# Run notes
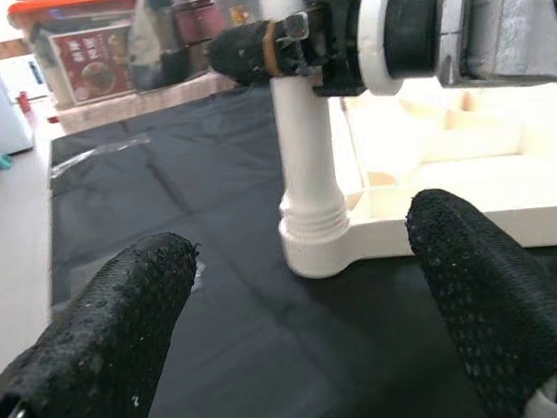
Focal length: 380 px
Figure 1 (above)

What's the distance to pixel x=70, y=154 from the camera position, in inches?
25.9 inches
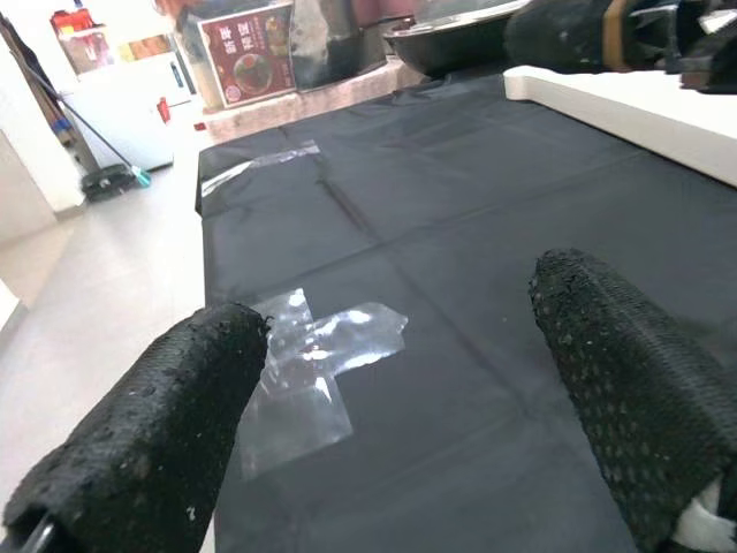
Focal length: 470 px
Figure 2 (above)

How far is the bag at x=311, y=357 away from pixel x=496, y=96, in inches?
21.0 inches
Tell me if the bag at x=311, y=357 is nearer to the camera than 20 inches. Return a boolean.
true
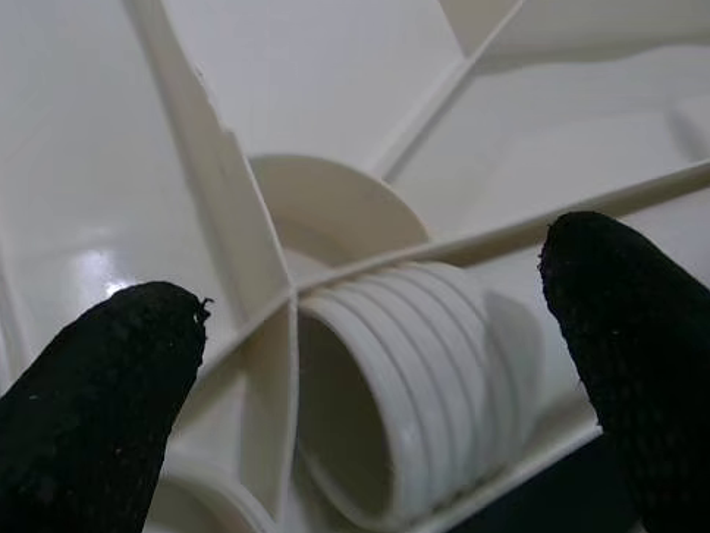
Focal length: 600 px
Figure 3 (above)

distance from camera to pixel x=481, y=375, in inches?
4.4 inches
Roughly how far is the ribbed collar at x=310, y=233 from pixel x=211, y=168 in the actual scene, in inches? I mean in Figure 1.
10.4 inches
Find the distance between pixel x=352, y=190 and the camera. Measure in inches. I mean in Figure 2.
19.1 inches
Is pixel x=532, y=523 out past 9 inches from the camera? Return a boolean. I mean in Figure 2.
false
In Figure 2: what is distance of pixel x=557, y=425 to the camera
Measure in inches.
8.4 inches
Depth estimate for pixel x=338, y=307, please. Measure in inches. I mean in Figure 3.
4.2 inches
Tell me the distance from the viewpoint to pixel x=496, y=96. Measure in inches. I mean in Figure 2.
26.3 inches
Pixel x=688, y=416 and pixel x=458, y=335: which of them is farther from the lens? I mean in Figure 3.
pixel x=458, y=335
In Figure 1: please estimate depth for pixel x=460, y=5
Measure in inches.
6.0 inches
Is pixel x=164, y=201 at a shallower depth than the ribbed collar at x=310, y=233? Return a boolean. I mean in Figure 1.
false
